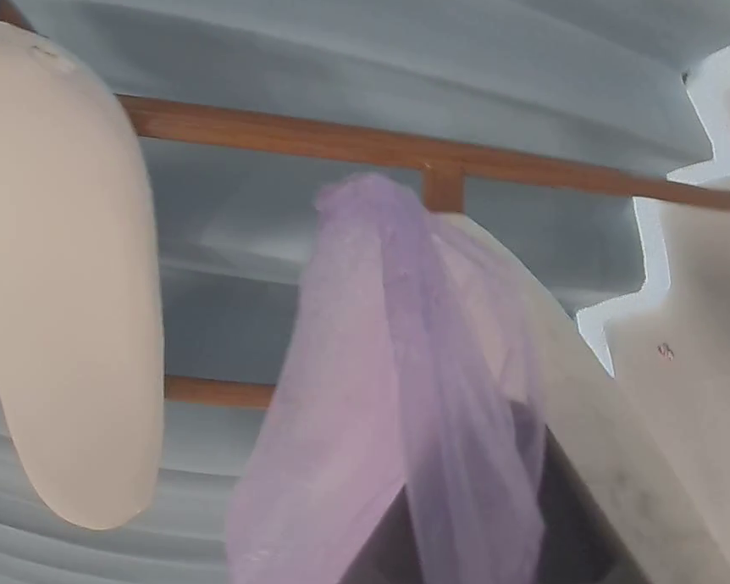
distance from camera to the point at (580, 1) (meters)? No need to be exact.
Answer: Depth: 0.35 m.
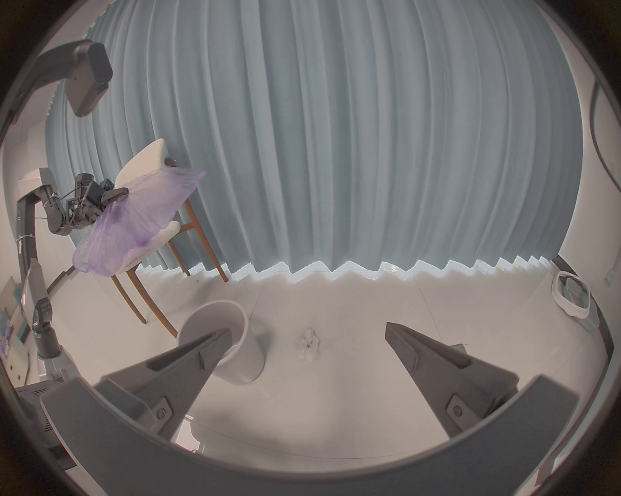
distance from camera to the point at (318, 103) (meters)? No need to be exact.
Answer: Depth: 0.47 m.
